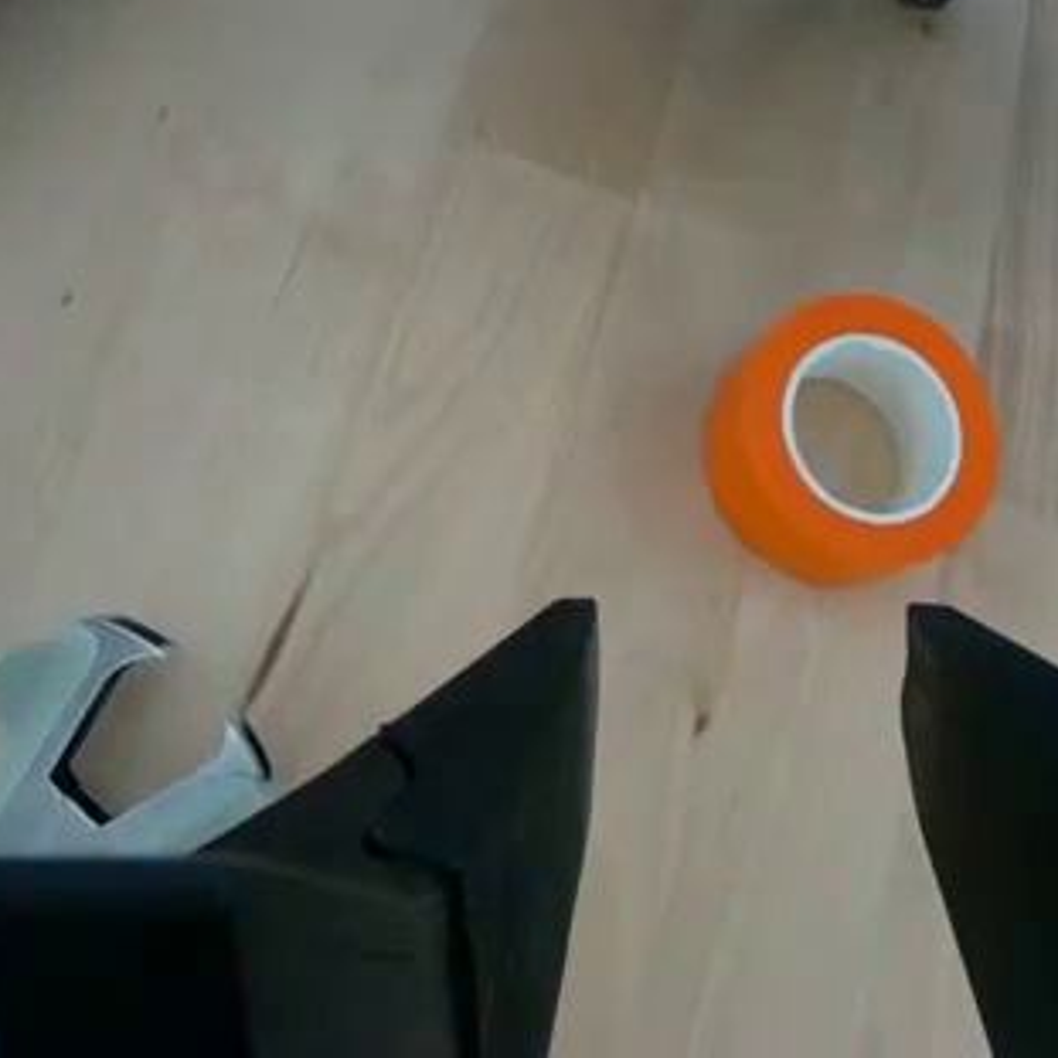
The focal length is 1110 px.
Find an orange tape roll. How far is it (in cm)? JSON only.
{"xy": [862, 341], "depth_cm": 24.2}
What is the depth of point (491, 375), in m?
0.241
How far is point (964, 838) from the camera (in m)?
0.089
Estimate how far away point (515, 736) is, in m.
0.075
